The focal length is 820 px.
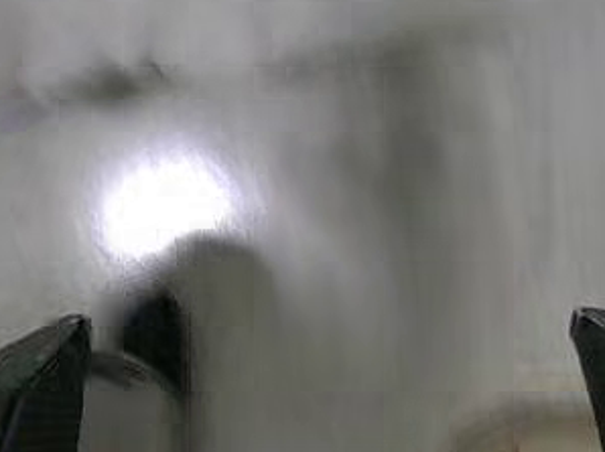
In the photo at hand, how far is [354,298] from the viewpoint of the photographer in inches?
25.27

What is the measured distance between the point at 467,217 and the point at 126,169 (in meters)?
0.264

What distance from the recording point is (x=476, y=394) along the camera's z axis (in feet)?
2.131

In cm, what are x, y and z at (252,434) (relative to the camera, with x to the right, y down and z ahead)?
(-3.8, 16.1, 63.7)

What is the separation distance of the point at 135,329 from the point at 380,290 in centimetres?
19.2

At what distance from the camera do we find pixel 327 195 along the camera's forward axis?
638mm

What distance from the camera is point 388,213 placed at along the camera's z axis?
2.096 feet

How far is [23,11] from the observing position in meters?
0.314

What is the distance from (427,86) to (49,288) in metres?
0.331

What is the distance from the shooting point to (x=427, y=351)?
0.648 meters

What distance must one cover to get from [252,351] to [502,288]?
198 mm

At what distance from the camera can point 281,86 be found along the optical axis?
24.79 inches

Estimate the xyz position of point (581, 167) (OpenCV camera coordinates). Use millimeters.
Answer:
(205, -44, 615)

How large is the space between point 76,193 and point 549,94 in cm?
36.6

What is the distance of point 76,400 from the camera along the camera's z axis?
10.9 centimetres

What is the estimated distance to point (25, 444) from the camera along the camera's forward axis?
86 millimetres

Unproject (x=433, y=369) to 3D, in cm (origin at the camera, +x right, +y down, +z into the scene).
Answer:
(10.2, 11.1, 64.8)

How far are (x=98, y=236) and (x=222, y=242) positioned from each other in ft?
0.318
